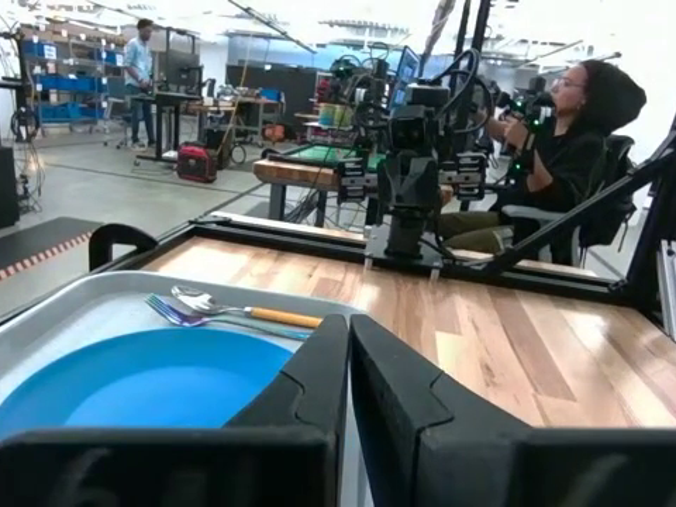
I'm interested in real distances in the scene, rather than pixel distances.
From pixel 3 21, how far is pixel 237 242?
4281 mm

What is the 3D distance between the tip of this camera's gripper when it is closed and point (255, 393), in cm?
31.3

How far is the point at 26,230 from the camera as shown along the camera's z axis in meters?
3.223

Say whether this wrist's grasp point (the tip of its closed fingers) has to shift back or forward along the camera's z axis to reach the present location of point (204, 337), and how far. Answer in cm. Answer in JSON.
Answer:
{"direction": "forward", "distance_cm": 33.7}

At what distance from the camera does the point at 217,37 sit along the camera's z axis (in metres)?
5.443

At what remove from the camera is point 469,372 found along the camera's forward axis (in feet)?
1.598

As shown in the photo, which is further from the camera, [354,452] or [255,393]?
[255,393]

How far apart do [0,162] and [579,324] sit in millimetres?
3714

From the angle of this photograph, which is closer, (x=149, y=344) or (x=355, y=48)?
(x=149, y=344)

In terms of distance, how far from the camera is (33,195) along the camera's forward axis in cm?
381.9

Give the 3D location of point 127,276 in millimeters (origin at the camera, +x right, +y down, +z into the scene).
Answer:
(-257, 28, 539)

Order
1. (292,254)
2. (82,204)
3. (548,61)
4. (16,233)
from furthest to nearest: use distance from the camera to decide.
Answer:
(548,61) → (82,204) → (16,233) → (292,254)

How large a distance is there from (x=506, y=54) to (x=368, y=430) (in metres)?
5.484

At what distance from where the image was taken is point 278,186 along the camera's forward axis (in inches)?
74.77

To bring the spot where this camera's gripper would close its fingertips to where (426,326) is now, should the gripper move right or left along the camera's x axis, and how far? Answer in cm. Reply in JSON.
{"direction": "right", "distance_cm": 10.7}

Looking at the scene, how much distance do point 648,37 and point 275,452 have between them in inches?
214.08

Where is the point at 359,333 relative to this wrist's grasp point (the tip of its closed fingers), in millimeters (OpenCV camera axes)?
(1, -4, -16)

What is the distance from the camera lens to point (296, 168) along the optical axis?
1806 millimetres

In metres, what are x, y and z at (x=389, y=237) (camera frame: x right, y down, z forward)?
(0.084, -0.027, 0.771)

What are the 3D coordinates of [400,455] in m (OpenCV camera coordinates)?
(0.009, 0.030, 0.067)

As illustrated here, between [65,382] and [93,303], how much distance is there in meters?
0.167

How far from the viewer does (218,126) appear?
5.639 meters

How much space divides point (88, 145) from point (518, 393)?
6947 mm

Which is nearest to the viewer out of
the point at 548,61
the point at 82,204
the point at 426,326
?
the point at 426,326

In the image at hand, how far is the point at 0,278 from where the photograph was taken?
2468 mm

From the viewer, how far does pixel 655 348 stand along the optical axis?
603 millimetres

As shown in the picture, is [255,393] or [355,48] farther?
[355,48]
